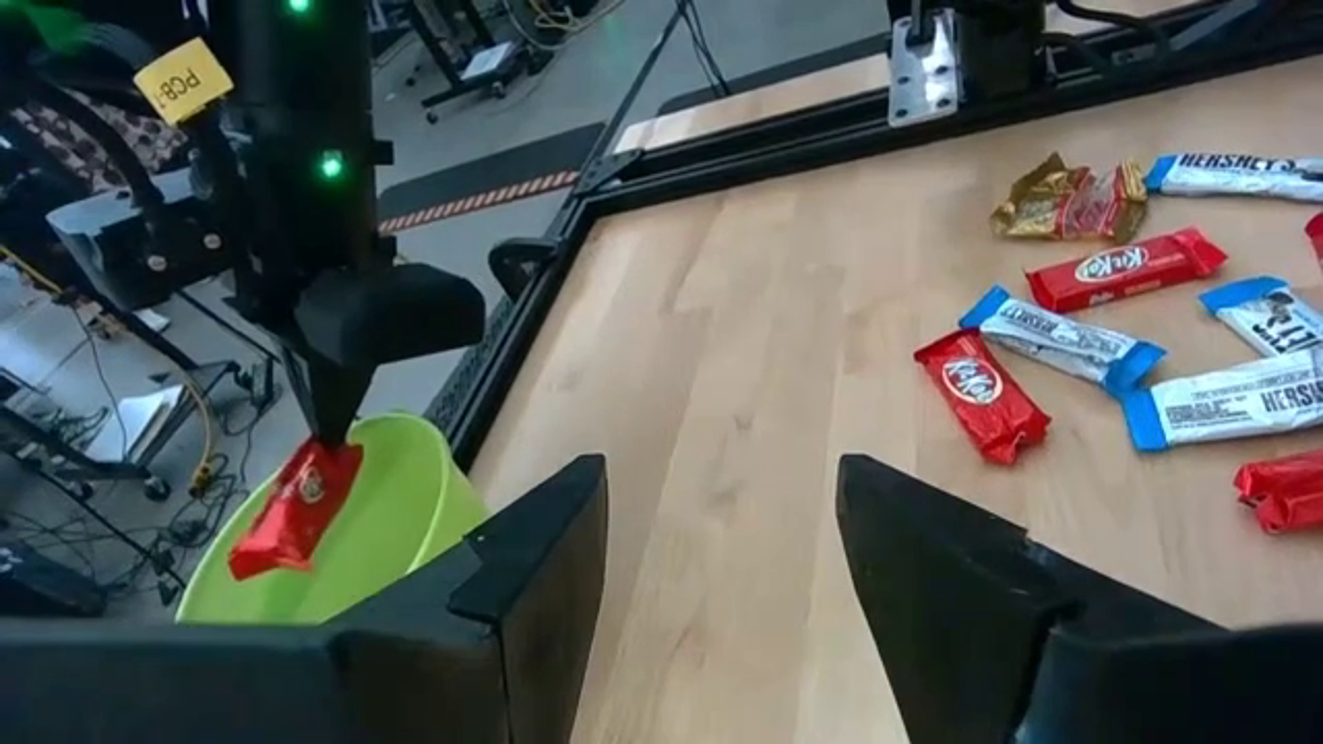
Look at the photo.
**Question:** Which of the candy at x=1003, y=422 and the green bucket at x=410, y=509 is at the front, depth-wise?
**Answer:** the candy

**Question:** What does the candy at x=1003, y=422 measure across? Give it in m.
**Answer:** roughly 0.031 m

